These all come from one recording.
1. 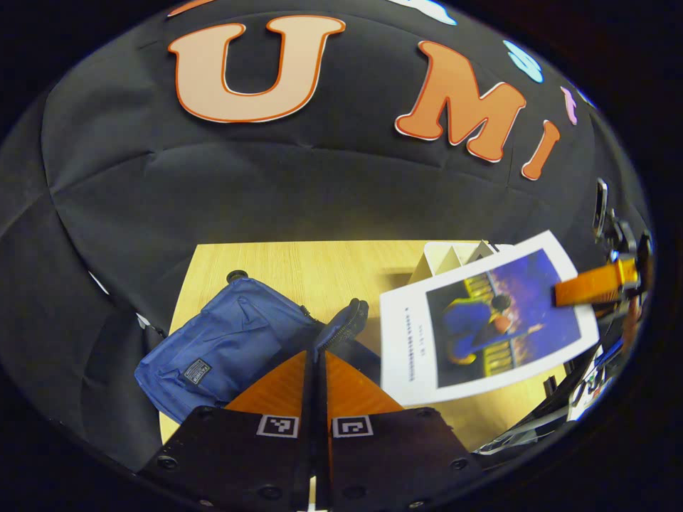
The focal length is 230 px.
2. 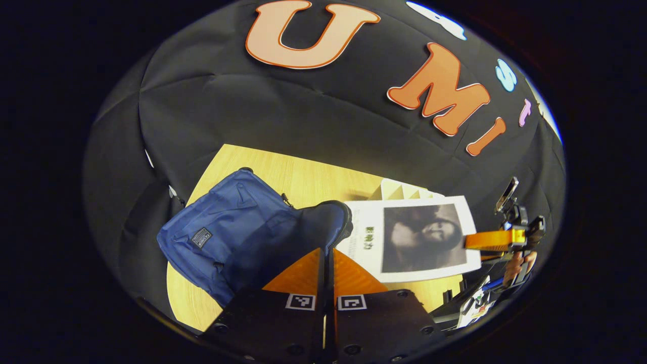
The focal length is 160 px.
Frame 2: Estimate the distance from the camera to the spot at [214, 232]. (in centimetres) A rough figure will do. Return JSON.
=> {"estimate_cm": 28}
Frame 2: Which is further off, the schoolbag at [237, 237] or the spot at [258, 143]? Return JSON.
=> {"estimate": "spot at [258, 143]"}
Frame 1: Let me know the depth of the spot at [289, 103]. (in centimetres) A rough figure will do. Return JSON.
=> {"estimate_cm": 32}
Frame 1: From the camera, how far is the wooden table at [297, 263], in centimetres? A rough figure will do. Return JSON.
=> {"estimate_cm": 60}
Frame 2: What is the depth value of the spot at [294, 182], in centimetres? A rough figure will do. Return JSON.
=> {"estimate_cm": 56}
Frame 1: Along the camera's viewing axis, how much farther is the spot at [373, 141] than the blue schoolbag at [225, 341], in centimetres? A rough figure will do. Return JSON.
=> {"estimate_cm": 11}
